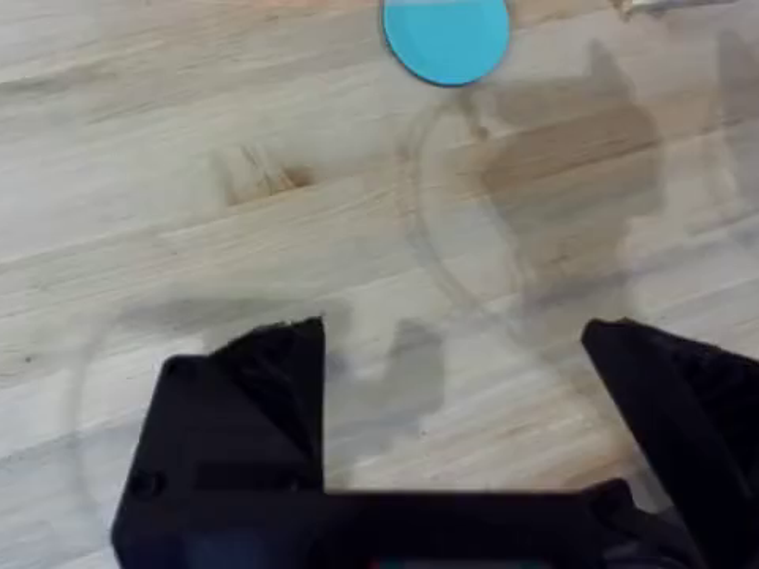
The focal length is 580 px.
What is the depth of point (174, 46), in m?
0.472
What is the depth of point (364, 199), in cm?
48.8
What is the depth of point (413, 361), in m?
0.484
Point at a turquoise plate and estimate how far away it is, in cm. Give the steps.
Location: (448, 37)
Edge pixels: (385, 43), (508, 43)
Apparent span = 508 - 385 = 123 px
Real span ≈ 11.3 cm
Distance from the camera = focal length × real span / apparent span = 580 × 11.3 / 123 = 53.3 cm
